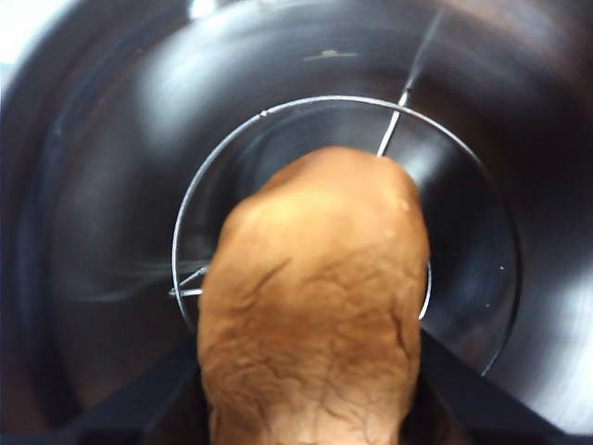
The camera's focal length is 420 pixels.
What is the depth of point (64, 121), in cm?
12.2
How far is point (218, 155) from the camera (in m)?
0.14
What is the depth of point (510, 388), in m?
0.13
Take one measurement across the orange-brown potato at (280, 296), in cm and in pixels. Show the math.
Physical size ≈ 4.5 cm
Opposite edges: (200, 296), (422, 296)
Apparent size = 422 - 200 = 222 px
